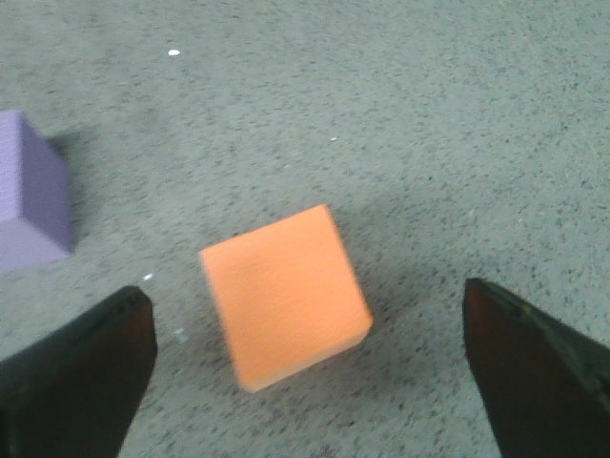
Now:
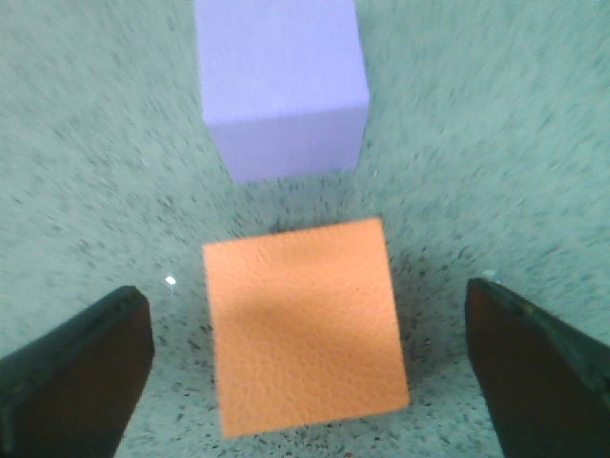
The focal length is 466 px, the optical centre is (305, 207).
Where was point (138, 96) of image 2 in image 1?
out of view
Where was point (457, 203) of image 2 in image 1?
[156, 274]
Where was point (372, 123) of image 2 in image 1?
[88, 213]
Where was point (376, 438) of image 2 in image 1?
out of view
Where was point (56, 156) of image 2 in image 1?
out of view
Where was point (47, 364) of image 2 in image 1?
on the gripper
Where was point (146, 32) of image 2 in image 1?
out of view
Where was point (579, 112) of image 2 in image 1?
[259, 187]
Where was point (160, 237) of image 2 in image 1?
out of view
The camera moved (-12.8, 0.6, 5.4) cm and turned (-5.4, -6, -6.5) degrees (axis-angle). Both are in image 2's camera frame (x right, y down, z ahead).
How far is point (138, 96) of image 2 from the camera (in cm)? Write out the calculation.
Match in image 1: out of view, so can't triangulate
Depth ≈ 23.9 cm
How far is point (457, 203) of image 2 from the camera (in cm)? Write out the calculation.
Match in image 1: (156, 274)
Lens distortion: small
With the camera's turn undone = (156, 274) rotated by (5.4, 6, 6.5) degrees = (205, 215)
Shift in x = 205 - 457 = -252 px
Pixels from centre = 205 - 305 = -100 px
Depth = (focal length · move right - pixels from centre · move ahead) / shift = (466 · (-12.8) - (-100) · 5.4) / (-252) = (-5964.8 - (-540)) / (-252) = -5424.8 / (-252) = 21.5 cm
